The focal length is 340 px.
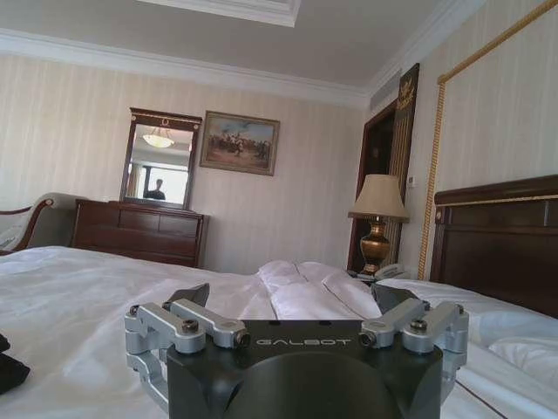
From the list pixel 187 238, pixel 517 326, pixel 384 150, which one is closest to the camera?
pixel 517 326

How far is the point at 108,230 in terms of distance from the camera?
3070 millimetres

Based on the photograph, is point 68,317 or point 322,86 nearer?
point 68,317

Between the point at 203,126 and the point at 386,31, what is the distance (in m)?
1.960

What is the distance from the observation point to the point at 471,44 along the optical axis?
1967 millimetres

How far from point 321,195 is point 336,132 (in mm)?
724

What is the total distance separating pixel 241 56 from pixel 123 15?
1.087 metres

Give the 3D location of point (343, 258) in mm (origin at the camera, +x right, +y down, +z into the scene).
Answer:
(744, 514, 3711)

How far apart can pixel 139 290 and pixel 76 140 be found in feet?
10.247

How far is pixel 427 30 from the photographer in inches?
98.03

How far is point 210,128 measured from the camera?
3.630 metres

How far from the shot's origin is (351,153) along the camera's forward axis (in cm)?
375.4

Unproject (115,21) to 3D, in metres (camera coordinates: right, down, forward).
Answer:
(-1.406, -1.681, 2.999)

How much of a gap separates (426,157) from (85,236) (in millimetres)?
2890

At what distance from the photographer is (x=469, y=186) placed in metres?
1.813

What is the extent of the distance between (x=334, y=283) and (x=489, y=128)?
1263 millimetres

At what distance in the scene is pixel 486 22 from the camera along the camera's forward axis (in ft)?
6.115

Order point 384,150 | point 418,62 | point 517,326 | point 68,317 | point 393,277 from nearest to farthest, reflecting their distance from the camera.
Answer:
point 68,317
point 517,326
point 393,277
point 418,62
point 384,150

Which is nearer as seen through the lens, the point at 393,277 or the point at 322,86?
the point at 393,277

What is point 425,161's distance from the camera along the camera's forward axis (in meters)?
2.334

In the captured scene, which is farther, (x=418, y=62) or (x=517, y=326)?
(x=418, y=62)

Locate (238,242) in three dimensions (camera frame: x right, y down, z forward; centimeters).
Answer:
(-38.3, 32.7, 364.0)

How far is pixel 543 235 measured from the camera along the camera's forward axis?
1.284 m
